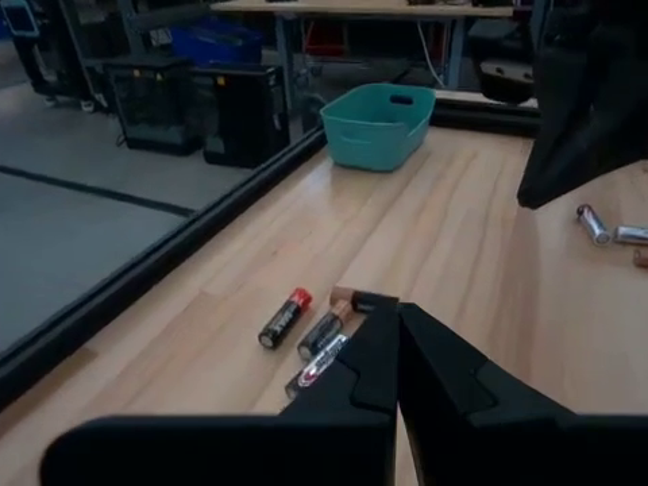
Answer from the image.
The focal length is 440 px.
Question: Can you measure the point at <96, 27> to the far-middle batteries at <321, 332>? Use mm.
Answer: Best guess: 3853 mm.

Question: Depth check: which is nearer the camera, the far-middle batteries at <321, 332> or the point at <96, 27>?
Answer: The far-middle batteries at <321, 332> is in front.

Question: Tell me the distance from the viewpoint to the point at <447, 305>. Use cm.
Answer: About 31 cm from the camera.

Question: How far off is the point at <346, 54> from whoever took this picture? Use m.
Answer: About 3.29 m from the camera.

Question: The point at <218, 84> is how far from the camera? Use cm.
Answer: Somewhere near 238 cm.

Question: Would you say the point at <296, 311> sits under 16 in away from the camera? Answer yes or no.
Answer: Yes

